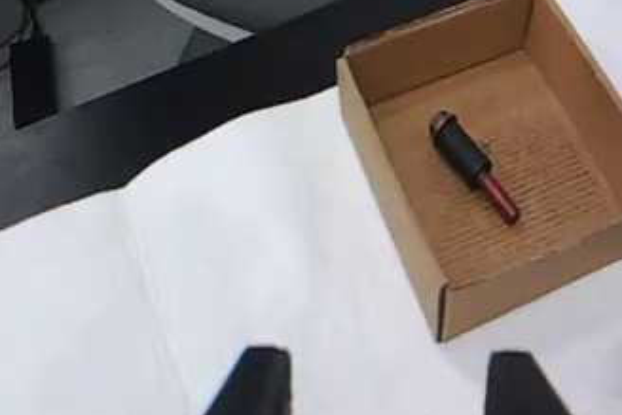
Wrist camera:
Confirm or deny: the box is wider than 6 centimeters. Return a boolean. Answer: true
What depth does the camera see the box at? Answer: About 48.6 centimeters from the camera.
